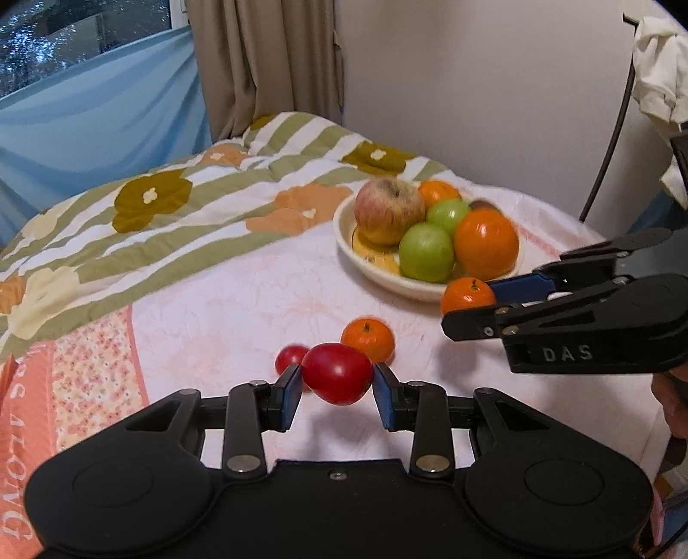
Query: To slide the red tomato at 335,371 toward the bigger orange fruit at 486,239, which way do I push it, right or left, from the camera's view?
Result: right
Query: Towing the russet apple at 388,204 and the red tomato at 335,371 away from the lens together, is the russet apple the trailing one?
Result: no
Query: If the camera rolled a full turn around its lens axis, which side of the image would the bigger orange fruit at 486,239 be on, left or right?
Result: right
